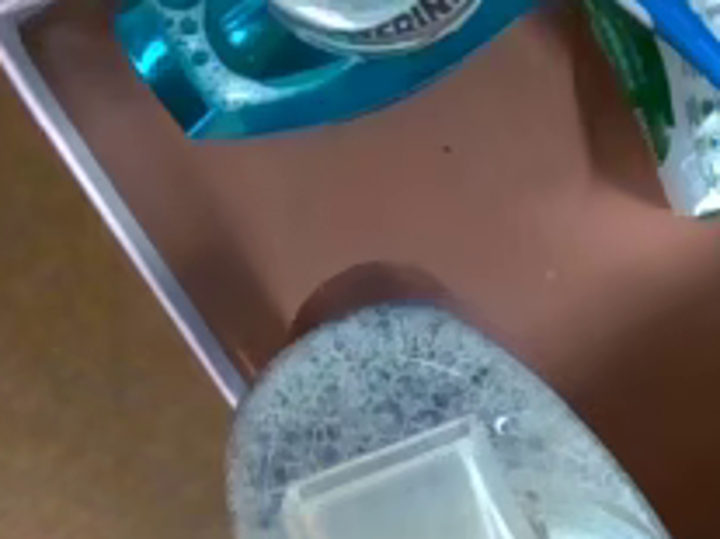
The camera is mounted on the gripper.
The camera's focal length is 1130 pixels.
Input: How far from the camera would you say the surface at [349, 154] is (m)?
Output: 0.298 m.
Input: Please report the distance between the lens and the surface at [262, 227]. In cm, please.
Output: 30.2 cm.
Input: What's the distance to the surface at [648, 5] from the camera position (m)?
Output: 0.243 m.
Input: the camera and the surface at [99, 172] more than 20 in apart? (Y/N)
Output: N.
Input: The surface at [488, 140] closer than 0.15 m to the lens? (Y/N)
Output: N.
